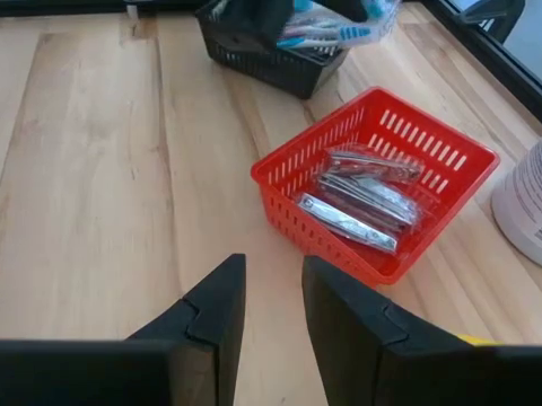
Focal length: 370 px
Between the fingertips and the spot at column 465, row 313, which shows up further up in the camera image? The fingertips
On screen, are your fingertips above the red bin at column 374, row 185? No
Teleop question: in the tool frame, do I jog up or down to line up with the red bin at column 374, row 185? Down
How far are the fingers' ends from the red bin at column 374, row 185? Around 21.1cm
